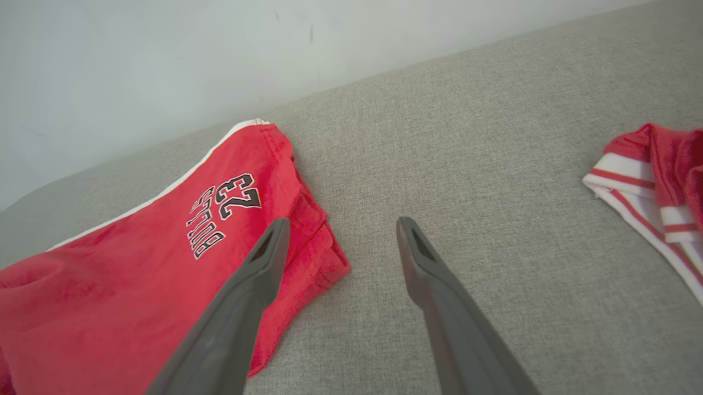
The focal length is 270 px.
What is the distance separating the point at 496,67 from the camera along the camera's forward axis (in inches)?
8.90

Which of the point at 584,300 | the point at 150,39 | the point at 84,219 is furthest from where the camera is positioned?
the point at 150,39

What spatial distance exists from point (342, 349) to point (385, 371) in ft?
0.077

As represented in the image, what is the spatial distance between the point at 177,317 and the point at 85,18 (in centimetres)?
42.3

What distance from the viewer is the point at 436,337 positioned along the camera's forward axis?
7.0 cm

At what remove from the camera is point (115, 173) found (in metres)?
0.319

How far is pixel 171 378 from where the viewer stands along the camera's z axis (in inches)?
2.07

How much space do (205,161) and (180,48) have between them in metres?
0.249

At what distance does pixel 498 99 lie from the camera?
201 millimetres

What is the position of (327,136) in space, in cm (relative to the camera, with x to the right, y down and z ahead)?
(-1.9, -5.1, 23.1)

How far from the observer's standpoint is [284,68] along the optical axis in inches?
15.70

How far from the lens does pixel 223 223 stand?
177 millimetres

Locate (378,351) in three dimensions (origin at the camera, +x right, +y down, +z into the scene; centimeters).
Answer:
(1.4, 7.7, 13.2)

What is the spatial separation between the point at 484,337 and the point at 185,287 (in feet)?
0.565

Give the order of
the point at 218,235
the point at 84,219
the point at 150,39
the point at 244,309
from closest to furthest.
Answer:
1. the point at 244,309
2. the point at 218,235
3. the point at 84,219
4. the point at 150,39

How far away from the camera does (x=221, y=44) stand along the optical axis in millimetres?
364

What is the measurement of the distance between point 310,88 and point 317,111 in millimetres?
189

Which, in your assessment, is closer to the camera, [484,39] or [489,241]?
[489,241]

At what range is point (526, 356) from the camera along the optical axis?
0.115 metres

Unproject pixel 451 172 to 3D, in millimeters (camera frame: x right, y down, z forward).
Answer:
(66, -15, 175)

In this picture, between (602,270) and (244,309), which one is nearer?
(244,309)

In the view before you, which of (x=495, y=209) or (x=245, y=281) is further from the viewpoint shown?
(x=495, y=209)

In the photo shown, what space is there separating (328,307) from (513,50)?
263mm
